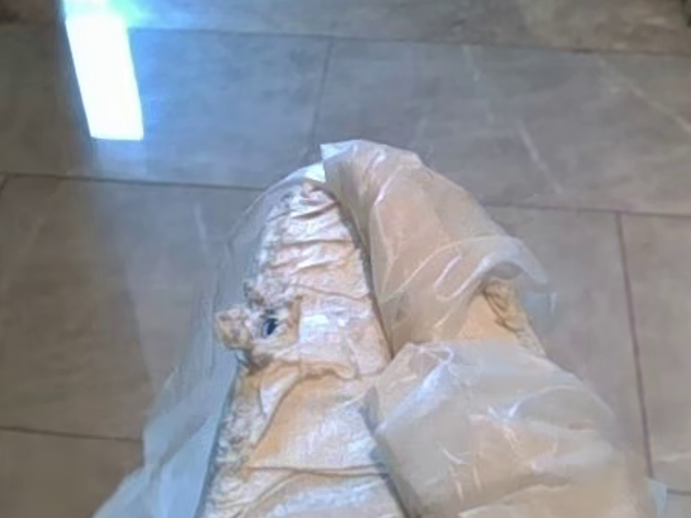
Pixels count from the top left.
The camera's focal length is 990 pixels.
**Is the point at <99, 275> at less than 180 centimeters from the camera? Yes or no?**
Yes.

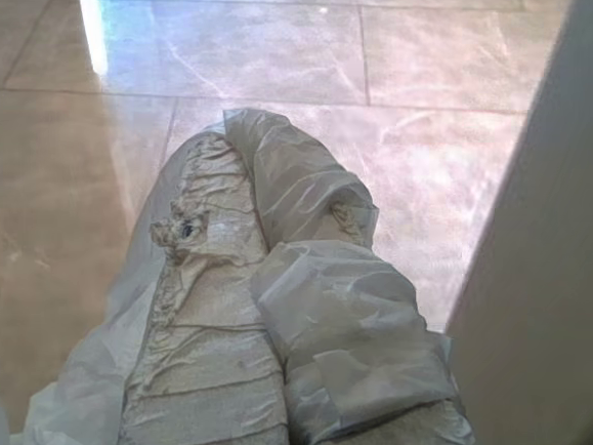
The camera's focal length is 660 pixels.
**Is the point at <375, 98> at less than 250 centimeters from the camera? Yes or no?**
Yes.

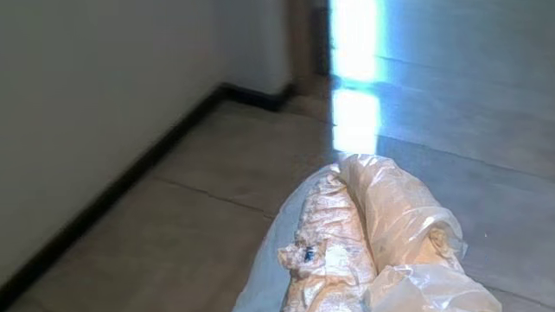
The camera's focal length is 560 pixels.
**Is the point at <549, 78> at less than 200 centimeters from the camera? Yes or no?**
Yes.

